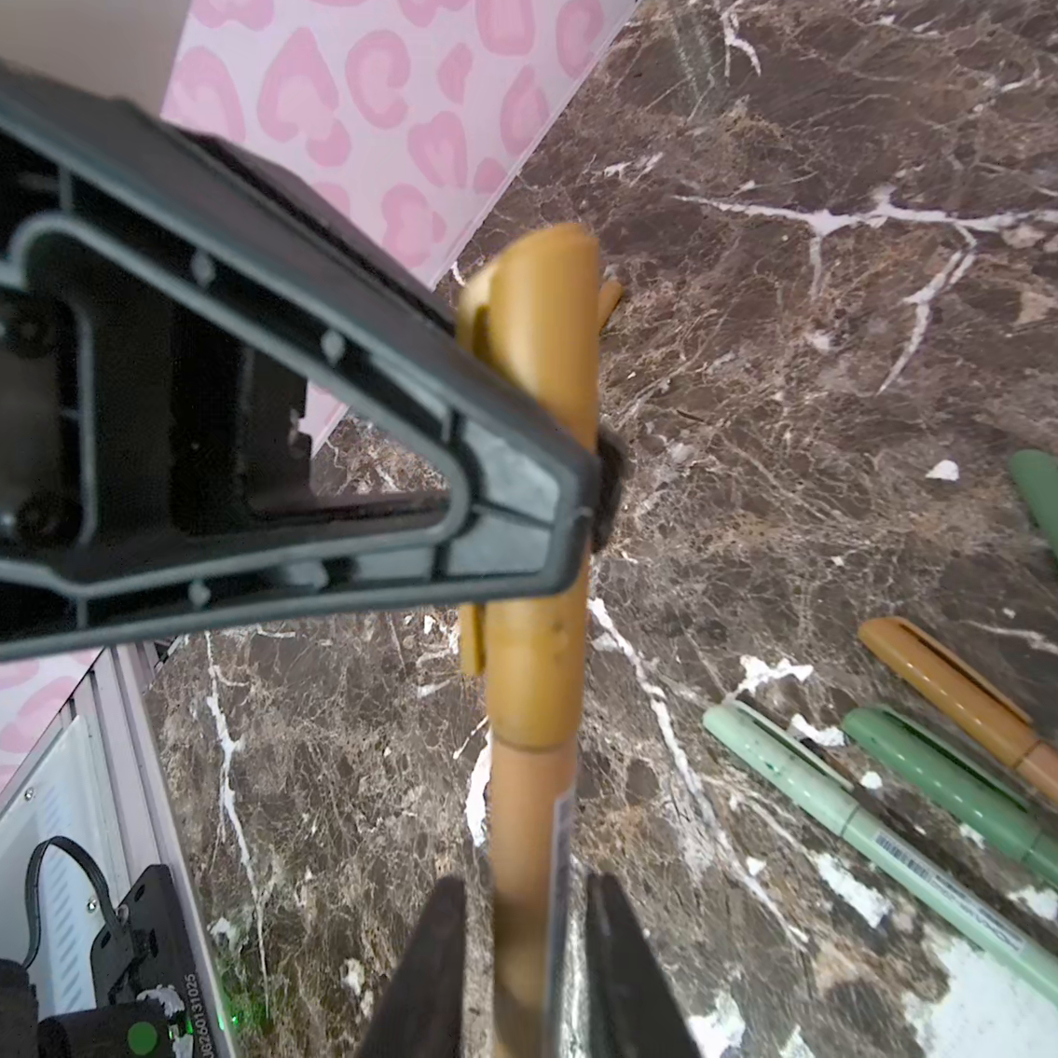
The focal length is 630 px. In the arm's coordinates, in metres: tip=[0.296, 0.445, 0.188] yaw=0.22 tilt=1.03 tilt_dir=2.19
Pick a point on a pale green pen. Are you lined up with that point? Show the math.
Pale green pen: at (807, 780)
Where the gripper would land if it went straight down: (512, 857)
Offset right in the image ≈ 0.015 m
Offset up in the image ≈ 0.015 m
Image right, in the arm's axes = (cos(yaw), sin(yaw)) = (cos(0.22), sin(0.22)) = (0.976, 0.218)
Image up, in the arm's axes = (-sin(yaw), cos(yaw)) = (-0.218, 0.976)
Move = offset right × image right + offset up × image up = 0.015 × (0.976, 0.218) + 0.015 × (-0.218, 0.976) = (0.011, 0.018) m
New position = tip + move = (0.296, 0.445) + (0.011, 0.018) = (0.307, 0.463) m
Distance to move = √(0.011² + 0.018²) = 0.021 m
Lined up (within 0.02 m)? 0.021 ≥ 0.02, so no
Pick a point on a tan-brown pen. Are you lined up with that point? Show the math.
Tan-brown pen: at (926, 664)
Where the gripper would land if it went straight down: (512, 857)
Offset right in the image ≈ 0.060 m
Offset up in the image ≈ 0.049 m
Image right, in the arm's axes = (cos(yaw), sin(yaw)) = (cos(0.22), sin(0.22)) = (0.976, 0.218)
Image up, in the arm's axes = (-sin(yaw), cos(yaw)) = (-0.218, 0.976)
Move = offset right × image right + offset up × image up = 0.060 × (0.976, 0.218) + 0.049 × (-0.218, 0.976) = (0.048, 0.061) m
New position = tip + move = (0.296, 0.445) + (0.048, 0.061) = (0.344, 0.506) m
Distance to move = √(0.048² + 0.061²) = 0.078 m
Lined up (within 0.02 m)? 0.078 ≥ 0.02, so no
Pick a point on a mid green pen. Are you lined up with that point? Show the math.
Mid green pen: at (956, 784)
Where the gripper would land if it went straight down: (512, 857)
Offset right in the image ≈ 0.060 m
Offset up in the image ≈ 0.012 m
Image right, in the arm's axes = (cos(yaw), sin(yaw)) = (cos(0.22), sin(0.22)) = (0.976, 0.218)
Image up, in the arm's axes = (-sin(yaw), cos(yaw)) = (-0.218, 0.976)
Move = offset right × image right + offset up × image up = 0.060 × (0.976, 0.218) + 0.012 × (-0.218, 0.976) = (0.056, 0.025) m
New position = tip + move = (0.296, 0.445) + (0.056, 0.025) = (0.352, 0.470) m
Distance to move = √(0.056² + 0.025²) = 0.061 m
Lined up (within 0.02 m)? 0.061 ≥ 0.02, so no
